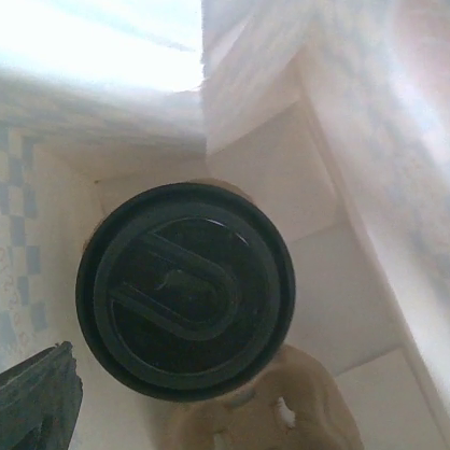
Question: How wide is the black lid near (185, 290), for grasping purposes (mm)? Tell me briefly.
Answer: The black lid near (185, 290) has a width of 85mm.

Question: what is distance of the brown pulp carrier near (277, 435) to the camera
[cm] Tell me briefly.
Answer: Measured from the camera, the brown pulp carrier near (277, 435) is 27.7cm away.

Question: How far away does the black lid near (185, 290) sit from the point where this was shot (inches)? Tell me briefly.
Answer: The black lid near (185, 290) has a depth from the camera of 6.5in.

